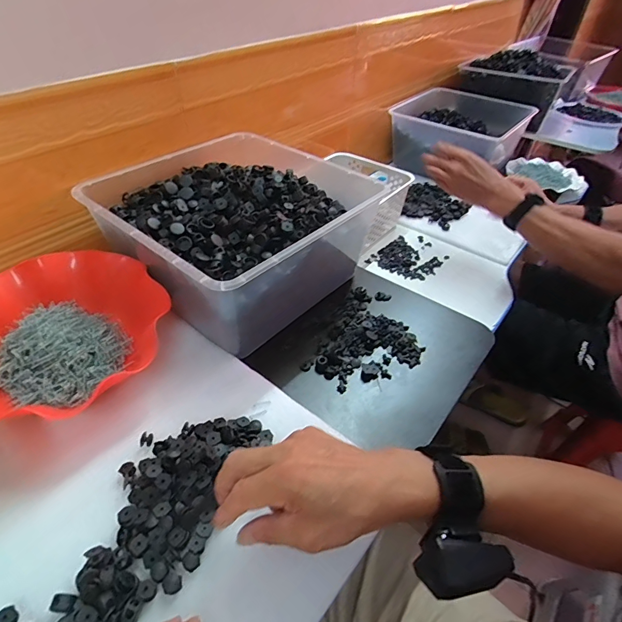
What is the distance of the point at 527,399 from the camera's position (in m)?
1.400

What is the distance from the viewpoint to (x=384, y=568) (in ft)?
1.622

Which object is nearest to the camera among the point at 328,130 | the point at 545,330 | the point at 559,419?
the point at 545,330

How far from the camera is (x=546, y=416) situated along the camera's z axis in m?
1.395

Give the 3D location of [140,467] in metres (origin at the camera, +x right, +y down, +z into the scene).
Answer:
(-0.159, 0.146, 0.384)

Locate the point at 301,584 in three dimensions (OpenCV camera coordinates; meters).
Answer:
(-0.007, 0.217, 0.328)

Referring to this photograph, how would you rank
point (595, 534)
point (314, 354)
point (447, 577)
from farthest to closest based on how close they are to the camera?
point (314, 354), point (595, 534), point (447, 577)

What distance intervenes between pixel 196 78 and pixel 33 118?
231 millimetres

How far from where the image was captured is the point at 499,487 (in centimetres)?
32.2

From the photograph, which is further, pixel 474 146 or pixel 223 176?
pixel 474 146

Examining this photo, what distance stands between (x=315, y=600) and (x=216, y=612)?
7.6 cm

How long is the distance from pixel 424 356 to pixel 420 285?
32.8 centimetres

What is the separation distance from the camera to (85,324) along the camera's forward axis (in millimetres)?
481

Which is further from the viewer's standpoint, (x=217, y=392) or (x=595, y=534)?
(x=217, y=392)

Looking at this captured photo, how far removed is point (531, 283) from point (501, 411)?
1.710 ft

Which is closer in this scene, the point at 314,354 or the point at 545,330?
the point at 314,354

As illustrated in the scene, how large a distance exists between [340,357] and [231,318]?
14.5 centimetres

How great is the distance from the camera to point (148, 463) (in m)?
0.383

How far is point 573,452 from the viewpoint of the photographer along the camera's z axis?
960mm

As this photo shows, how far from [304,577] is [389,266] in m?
0.617

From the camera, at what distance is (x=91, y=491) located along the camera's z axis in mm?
371

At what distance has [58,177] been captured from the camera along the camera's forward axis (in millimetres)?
504

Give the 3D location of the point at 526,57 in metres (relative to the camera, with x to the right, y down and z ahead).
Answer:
(0.670, -0.787, 1.283)
